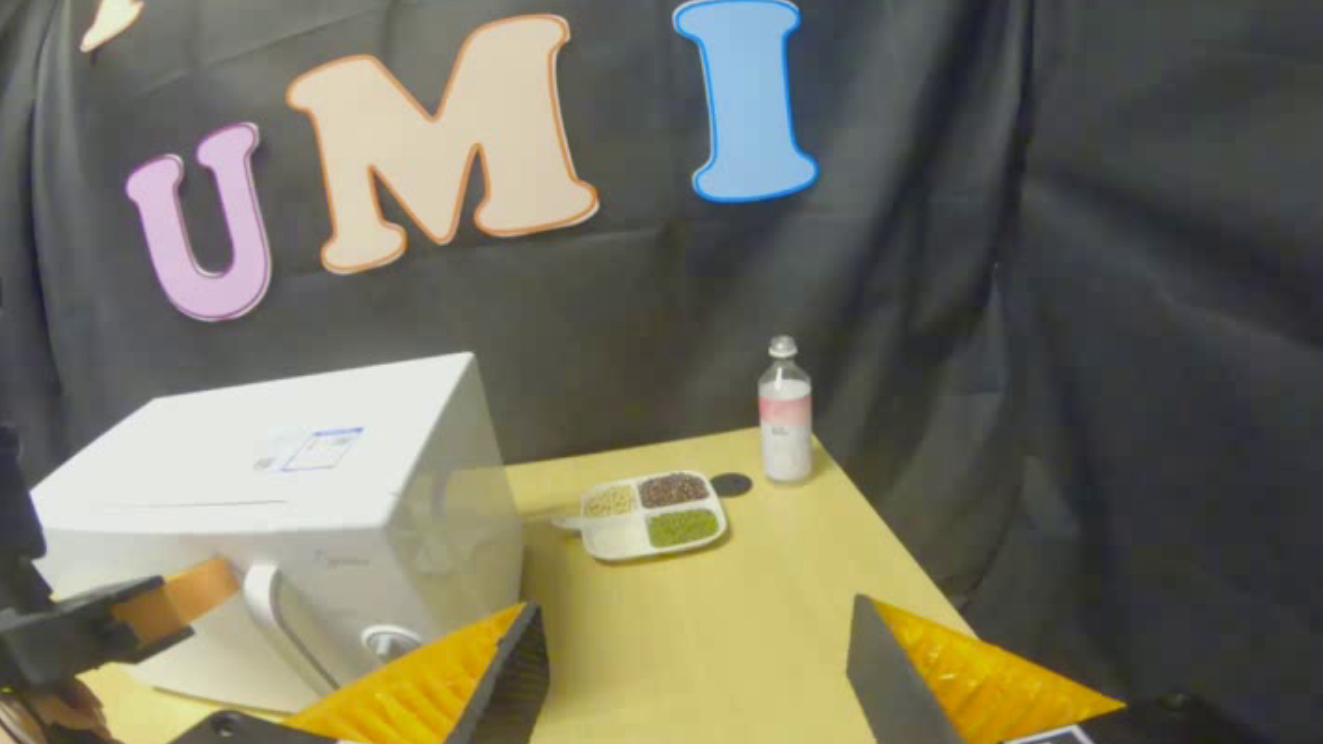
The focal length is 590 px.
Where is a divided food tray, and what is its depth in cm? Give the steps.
Pixel: (652, 512)
Opposite edges: (569, 529), (723, 505)
Apparent size = sqrt((723 - 569)^2 + (529 - 505)^2) = 156 px
True size ≈ 17.4 cm
Distance from the camera = focal length * true size / apparent size = 590 * 17.4 / 156 = 65.8 cm
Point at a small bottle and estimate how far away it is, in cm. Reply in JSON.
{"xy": [782, 408], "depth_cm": 65.0}
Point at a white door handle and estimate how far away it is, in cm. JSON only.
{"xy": [272, 622], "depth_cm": 25.7}
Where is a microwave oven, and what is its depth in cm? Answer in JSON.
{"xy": [294, 475], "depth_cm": 32.2}
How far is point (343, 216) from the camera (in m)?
0.64
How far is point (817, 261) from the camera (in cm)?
75.0
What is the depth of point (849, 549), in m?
0.56
